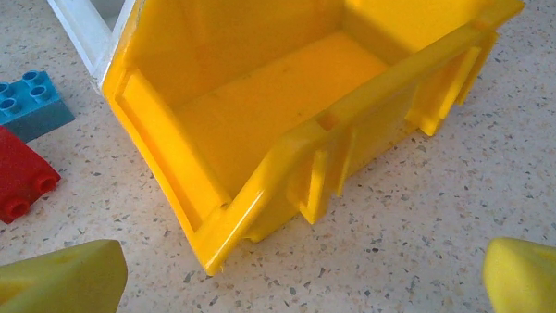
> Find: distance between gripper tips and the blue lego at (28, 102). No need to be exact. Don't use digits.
twenty centimetres
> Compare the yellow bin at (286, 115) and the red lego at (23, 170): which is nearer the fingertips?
the yellow bin
